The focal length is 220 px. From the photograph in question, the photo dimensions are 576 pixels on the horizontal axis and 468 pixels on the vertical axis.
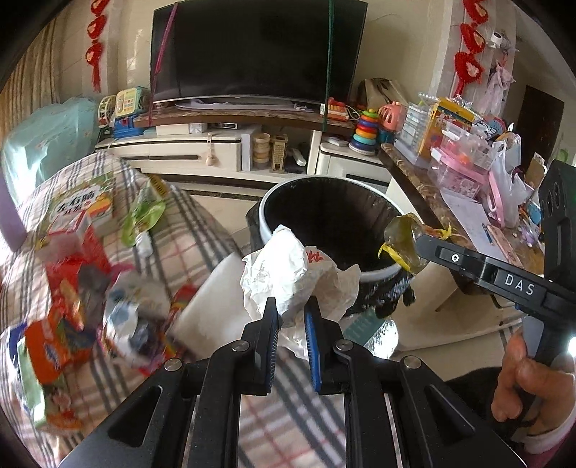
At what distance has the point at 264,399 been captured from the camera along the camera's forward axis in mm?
138

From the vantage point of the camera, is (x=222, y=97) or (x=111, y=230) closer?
(x=111, y=230)

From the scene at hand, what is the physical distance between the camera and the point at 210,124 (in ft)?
3.525

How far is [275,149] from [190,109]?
0.558 meters

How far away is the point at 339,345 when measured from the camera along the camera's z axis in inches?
2.85

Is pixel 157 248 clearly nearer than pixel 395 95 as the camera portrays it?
Yes

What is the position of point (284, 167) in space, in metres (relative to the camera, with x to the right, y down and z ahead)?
(-0.040, -0.443, 1.182)

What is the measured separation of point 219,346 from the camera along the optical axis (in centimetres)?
14.1

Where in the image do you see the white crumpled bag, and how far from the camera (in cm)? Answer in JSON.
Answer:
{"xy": [288, 266], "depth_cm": 10.9}

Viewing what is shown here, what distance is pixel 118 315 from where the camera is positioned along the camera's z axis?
11.2 centimetres

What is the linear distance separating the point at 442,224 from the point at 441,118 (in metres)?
0.356

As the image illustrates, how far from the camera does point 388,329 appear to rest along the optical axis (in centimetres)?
50.2

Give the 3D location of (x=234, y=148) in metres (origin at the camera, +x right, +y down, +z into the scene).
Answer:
(-0.290, -0.505, 1.026)

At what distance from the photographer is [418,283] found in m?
0.560

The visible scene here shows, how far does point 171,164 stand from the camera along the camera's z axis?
1086 millimetres

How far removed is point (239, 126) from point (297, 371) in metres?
1.220

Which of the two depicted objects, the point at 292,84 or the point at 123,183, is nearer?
the point at 123,183

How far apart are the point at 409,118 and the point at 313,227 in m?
0.626
